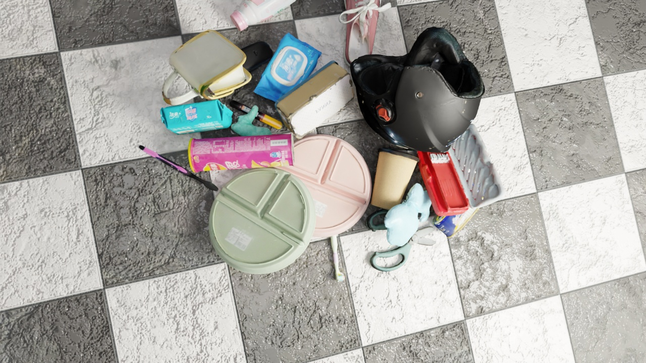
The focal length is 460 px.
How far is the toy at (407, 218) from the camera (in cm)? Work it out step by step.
Edge pixels: (428, 196), (386, 239)
Physical size across the line of sight ~ 12.9 cm
Apparent size = sqrt((428 - 386)**2 + (239 - 196)**2) = 60 px
Distance from the camera = focal length * physical size / apparent size = 460 * 12.9 / 60 = 98.9 cm
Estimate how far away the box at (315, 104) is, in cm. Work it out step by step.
Edge pixels: (284, 124), (350, 74)
Physical size across the line of sight ~ 17.7 cm
Apparent size = sqrt((350 - 284)**2 + (124 - 74)**2) = 83 px
Distance from the camera = focal length * physical size / apparent size = 460 * 17.7 / 83 = 98.1 cm
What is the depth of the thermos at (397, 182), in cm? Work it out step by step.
Edge pixels: (397, 148), (387, 209)
Physical size across the line of sight ~ 13.6 cm
Apparent size = sqrt((397 - 387)**2 + (209 - 148)**2) = 62 px
Distance from the camera = focal length * physical size / apparent size = 460 * 13.6 / 62 = 100.9 cm
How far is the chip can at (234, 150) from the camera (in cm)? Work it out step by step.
Edge pixels: (188, 155), (293, 149)
Physical size across the line of sight ~ 21.8 cm
Apparent size = sqrt((293 - 188)**2 + (155 - 149)**2) = 105 px
Distance from the camera = focal length * physical size / apparent size = 460 * 21.8 / 105 = 95.5 cm
